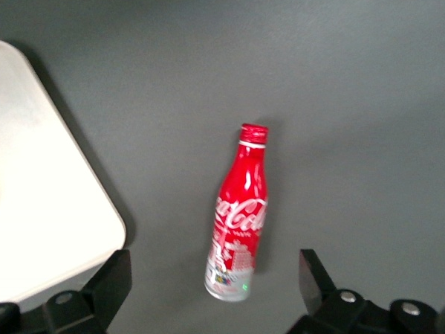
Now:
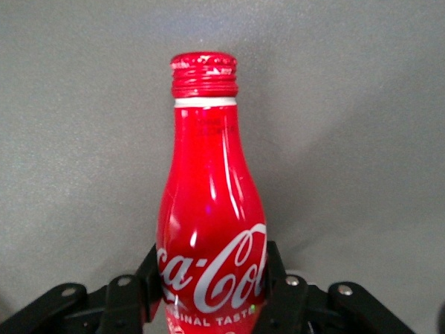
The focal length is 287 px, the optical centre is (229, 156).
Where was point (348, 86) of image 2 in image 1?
[317, 151]
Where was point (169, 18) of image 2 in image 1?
[242, 106]
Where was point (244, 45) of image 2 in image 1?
[273, 124]
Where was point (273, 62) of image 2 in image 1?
[285, 133]
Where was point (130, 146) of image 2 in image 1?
[212, 159]
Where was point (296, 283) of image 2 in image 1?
on the gripper
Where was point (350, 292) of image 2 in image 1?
on the gripper
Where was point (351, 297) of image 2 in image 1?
on the gripper
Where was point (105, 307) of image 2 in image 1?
on the gripper
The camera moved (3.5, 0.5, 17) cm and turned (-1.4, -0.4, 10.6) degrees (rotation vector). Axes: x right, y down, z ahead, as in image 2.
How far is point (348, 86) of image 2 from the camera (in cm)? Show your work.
Same point in image 1: (317, 151)
Lens distortion: small
Corrected for the turn = (317, 151) rotated by (1.4, 0.4, -10.6) degrees = (316, 128)
Shift in y = 128 - 86 = 42 px
Pixels from centre = 128 - 156 = -28 px
Depth = (focal length × move down - pixels from centre × move ahead) / shift = (287 × 0.5 - (-28) × 17) / 42 = (143.5 - (-476)) / 42 = 619.5 / 42 = 14.8 cm
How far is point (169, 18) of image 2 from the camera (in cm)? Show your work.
Same point in image 1: (242, 106)
Lens distortion: small
Corrected for the turn = (242, 106) rotated by (1.4, 0.4, -10.6) degrees = (234, 97)
Shift in y = 97 - 18 = 79 px
Pixels from centre = 97 - 156 = -59 px
Depth = (focal length × move down - pixels from centre × move ahead) / shift = (287 × 0.5 - (-59) × 17) / 79 = (143.5 - (-1003)) / 79 = 1146.5 / 79 = 14.5 cm
